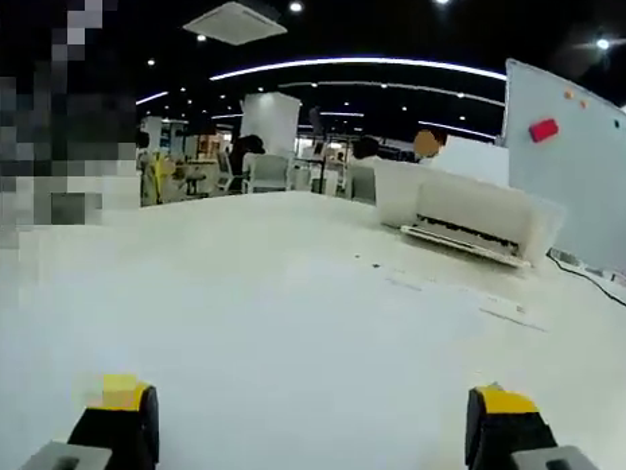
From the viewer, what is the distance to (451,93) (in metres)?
4.161

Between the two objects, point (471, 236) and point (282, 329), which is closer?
point (282, 329)

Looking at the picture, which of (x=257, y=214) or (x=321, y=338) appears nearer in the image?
(x=321, y=338)

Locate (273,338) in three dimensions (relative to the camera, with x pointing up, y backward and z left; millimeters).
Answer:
(-72, -187, 27)

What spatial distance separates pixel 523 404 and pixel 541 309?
320 mm

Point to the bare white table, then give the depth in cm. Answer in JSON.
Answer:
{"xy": [284, 327], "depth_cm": 20.2}

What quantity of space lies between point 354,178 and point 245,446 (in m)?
2.410

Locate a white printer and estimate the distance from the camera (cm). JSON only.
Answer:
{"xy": [473, 216], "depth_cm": 53.7}

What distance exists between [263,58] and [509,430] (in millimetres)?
5184

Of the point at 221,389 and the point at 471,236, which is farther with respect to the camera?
the point at 471,236

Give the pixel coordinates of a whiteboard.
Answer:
[580, 162]

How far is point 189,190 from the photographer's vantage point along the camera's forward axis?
13.915 feet

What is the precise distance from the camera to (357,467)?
94mm

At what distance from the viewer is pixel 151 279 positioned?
245 mm

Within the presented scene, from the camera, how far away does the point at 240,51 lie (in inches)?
151.29

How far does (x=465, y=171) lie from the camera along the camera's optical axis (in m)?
0.723

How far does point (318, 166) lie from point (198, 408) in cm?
382.1

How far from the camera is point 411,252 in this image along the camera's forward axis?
44.6 cm

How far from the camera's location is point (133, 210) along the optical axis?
1.695 feet

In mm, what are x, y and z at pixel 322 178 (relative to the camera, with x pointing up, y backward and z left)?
(744, -3671, -123)
